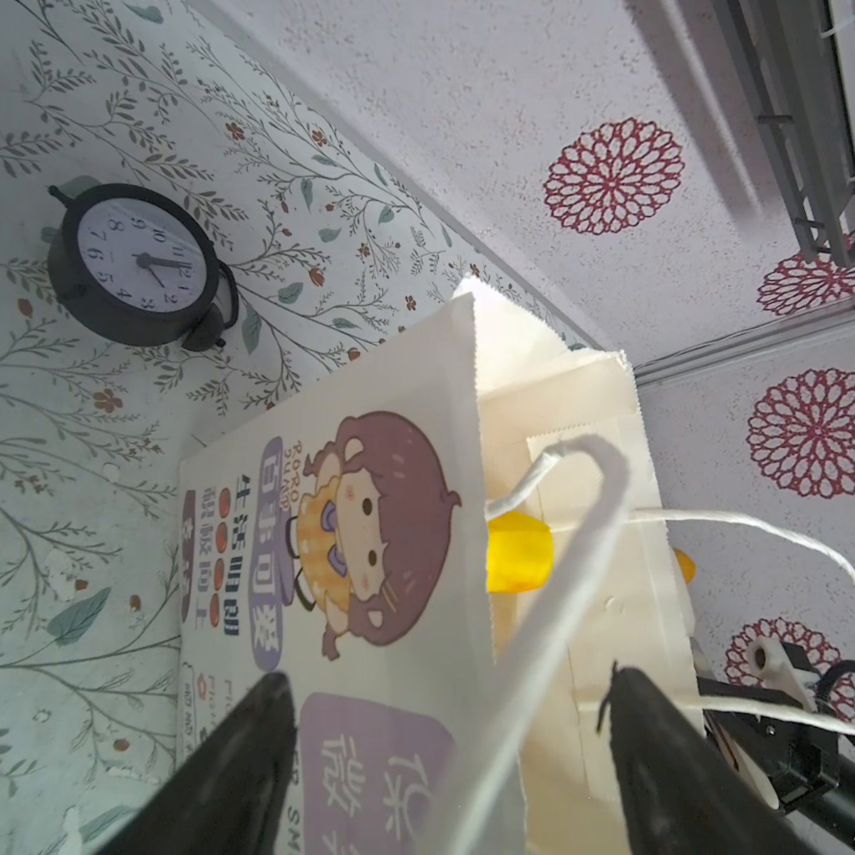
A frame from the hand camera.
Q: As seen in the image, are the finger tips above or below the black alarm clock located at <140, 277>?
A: Below.
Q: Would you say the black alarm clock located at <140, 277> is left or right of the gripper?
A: Left.
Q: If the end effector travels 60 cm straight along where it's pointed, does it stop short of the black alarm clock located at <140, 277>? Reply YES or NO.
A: NO.
